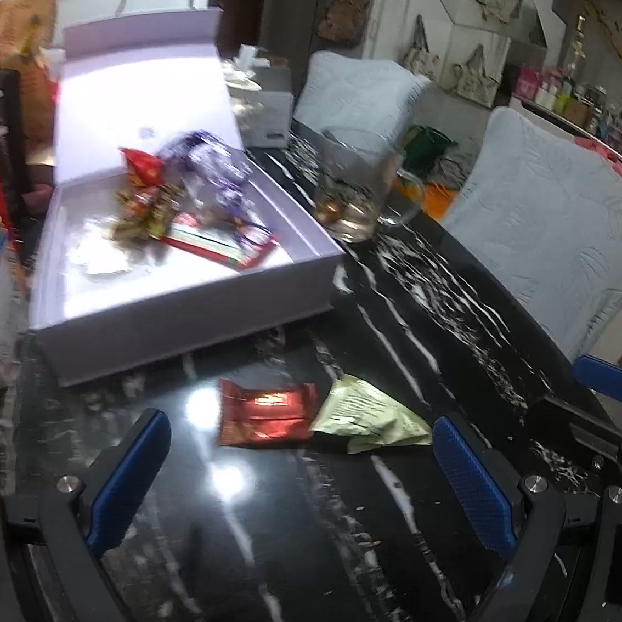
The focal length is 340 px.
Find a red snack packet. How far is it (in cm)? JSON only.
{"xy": [267, 420], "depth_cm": 19.5}
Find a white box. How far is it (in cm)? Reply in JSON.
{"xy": [190, 329], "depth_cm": 22.3}
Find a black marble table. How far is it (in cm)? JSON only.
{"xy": [300, 549], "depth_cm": 15.3}
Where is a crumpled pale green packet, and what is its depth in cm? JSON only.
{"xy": [368, 417], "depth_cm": 19.3}
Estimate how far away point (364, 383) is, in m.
0.22
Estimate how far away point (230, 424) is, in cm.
19.4
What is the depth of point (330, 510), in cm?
17.1
